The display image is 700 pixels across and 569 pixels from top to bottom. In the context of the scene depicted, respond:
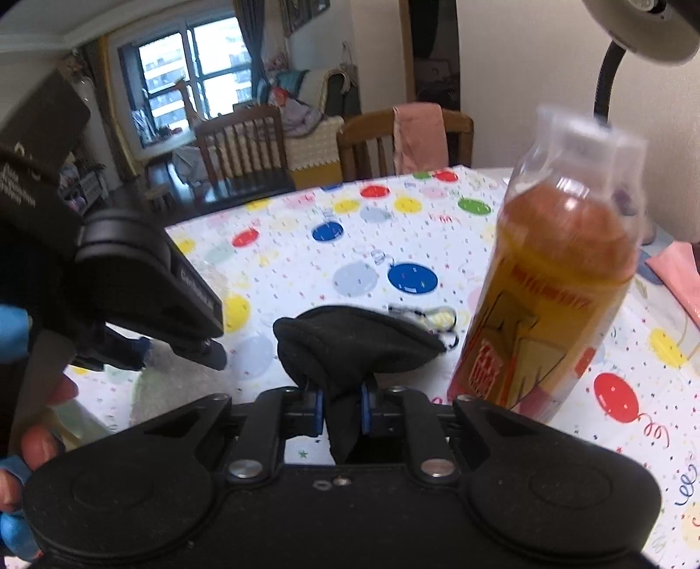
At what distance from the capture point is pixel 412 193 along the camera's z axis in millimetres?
438

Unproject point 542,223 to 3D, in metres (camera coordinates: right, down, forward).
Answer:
(0.069, -0.026, 0.096)

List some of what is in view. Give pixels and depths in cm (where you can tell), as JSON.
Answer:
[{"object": "black soft pouch", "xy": [350, 342], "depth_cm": 14.0}, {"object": "desk lamp", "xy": [643, 26]}]

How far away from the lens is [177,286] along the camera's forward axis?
0.385ft

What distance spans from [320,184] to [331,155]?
0.183 metres

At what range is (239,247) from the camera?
1.251 feet

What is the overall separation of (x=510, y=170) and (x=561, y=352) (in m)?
0.497

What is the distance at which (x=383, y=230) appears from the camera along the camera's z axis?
1.216 feet

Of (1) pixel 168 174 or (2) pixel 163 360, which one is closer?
(2) pixel 163 360

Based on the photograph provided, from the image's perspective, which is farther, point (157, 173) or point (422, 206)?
point (157, 173)

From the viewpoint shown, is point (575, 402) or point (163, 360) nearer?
point (575, 402)

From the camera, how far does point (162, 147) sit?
2638 mm

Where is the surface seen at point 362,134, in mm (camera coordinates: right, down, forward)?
(51, -446, 803)

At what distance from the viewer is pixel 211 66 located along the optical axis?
3387mm

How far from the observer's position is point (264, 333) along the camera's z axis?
0.883ft

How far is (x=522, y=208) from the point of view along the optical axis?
0.105 metres

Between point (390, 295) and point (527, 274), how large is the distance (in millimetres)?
183

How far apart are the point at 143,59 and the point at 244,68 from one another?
1537 mm
